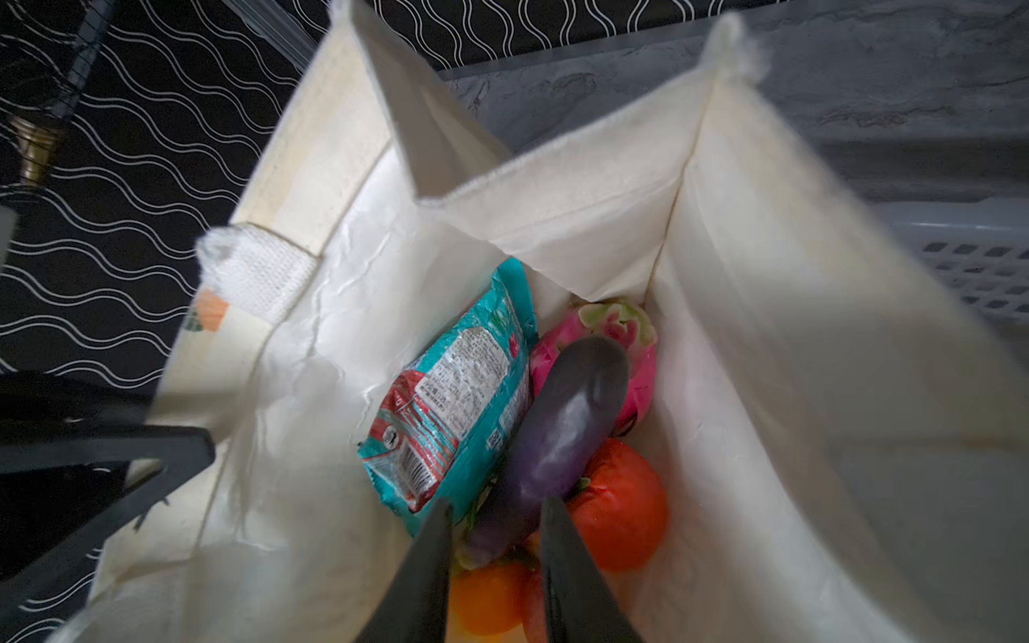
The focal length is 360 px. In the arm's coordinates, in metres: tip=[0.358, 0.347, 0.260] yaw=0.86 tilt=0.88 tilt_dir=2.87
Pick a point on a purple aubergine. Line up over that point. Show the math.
Purple aubergine: at (563, 423)
Where the gripper would land: (604, 468)
Offset right in the image ≈ -0.015 m
Offset up in the image ≈ 0.024 m
Image right, in the arm's axes = (cos(yaw), sin(yaw)) = (cos(0.86), sin(0.86)) = (0.652, 0.758)
Image up, in the arm's axes = (-sin(yaw), cos(yaw)) = (-0.758, 0.652)
Move = offset right × image right + offset up × image up = -0.015 × (0.652, 0.758) + 0.024 × (-0.758, 0.652) = (-0.028, 0.004) m
Goal = tip + move = (0.358, 0.347) + (-0.028, 0.004) = (0.330, 0.351) m
Length of the move = √((-0.028)² + 0.004²) = 0.028 m
Already lined up (within 0.02 m)? 0.028 ≥ 0.02, so no
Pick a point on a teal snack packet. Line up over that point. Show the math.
Teal snack packet: at (456, 401)
Where the gripper would land: (604, 468)
Offset right in the image ≈ -0.080 m
Offset up in the image ≈ 0.038 m
Image right, in the arm's axes = (cos(yaw), sin(yaw)) = (cos(0.86), sin(0.86)) = (0.652, 0.758)
Image up, in the arm's axes = (-sin(yaw), cos(yaw)) = (-0.758, 0.652)
Move = offset right × image right + offset up × image up = -0.080 × (0.652, 0.758) + 0.038 × (-0.758, 0.652) = (-0.081, -0.036) m
Goal = tip + move = (0.358, 0.347) + (-0.081, -0.036) = (0.277, 0.311) m
Length of the move = √((-0.081)² + (-0.036)²) = 0.089 m
Already lined up (within 0.02 m)? 0.089 ≥ 0.02, so no
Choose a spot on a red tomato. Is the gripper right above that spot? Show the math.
Red tomato: at (623, 501)
Where the gripper would land: (604, 468)
Offset right in the image ≈ 0.010 m
Offset up in the image ≈ -0.016 m
Image right, in the arm's axes = (cos(yaw), sin(yaw)) = (cos(0.86), sin(0.86)) = (0.652, 0.758)
Image up, in the arm's axes = (-sin(yaw), cos(yaw)) = (-0.758, 0.652)
Move = offset right × image right + offset up × image up = 0.010 × (0.652, 0.758) + (-0.016) × (-0.758, 0.652) = (0.019, -0.003) m
Goal = tip + move = (0.358, 0.347) + (0.019, -0.003) = (0.377, 0.344) m
Length of the move = √(0.019² + (-0.003)²) = 0.019 m
Lined up (within 0.02 m)? 0.019 < 0.02, so yes
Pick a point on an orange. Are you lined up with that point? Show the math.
Orange: at (490, 595)
Where the gripper would land: (604, 468)
Offset right in the image ≈ -0.090 m
Offset up in the image ≈ -0.081 m
Image right, in the arm's axes = (cos(yaw), sin(yaw)) = (cos(0.86), sin(0.86)) = (0.652, 0.758)
Image up, in the arm's axes = (-sin(yaw), cos(yaw)) = (-0.758, 0.652)
Move = offset right × image right + offset up × image up = -0.090 × (0.652, 0.758) + (-0.081) × (-0.758, 0.652) = (0.003, -0.121) m
Goal = tip + move = (0.358, 0.347) + (0.003, -0.121) = (0.361, 0.226) m
Length of the move = √(0.003² + (-0.121)²) = 0.121 m
Lined up (within 0.02 m)? 0.121 ≥ 0.02, so no
